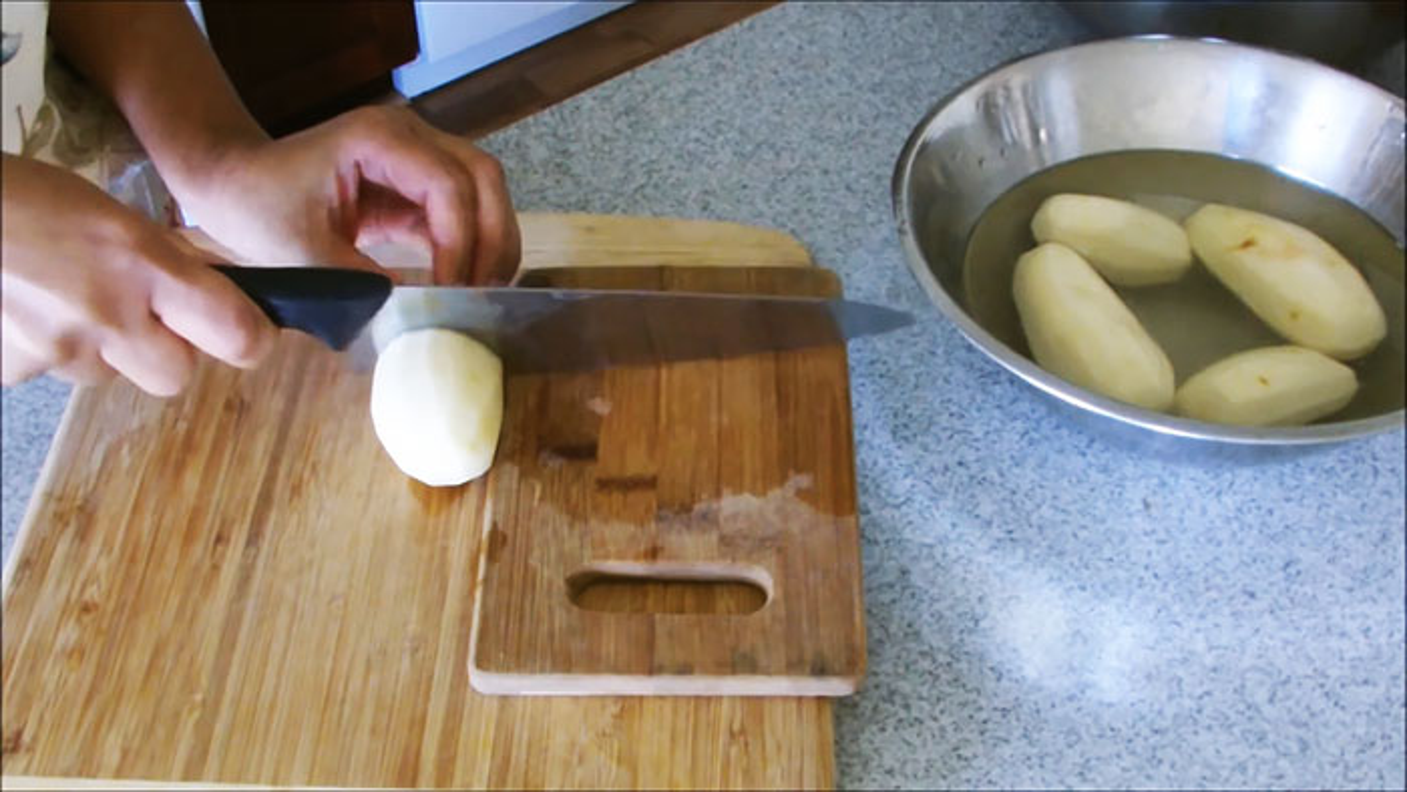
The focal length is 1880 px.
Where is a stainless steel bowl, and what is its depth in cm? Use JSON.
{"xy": [1150, 117], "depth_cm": 96.4}
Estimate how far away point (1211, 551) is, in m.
0.87
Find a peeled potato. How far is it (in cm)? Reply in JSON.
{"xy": [1289, 280], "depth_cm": 86.8}
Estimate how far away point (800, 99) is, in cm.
108.6
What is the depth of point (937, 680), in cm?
83.3
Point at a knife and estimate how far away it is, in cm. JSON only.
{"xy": [553, 318], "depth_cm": 86.2}
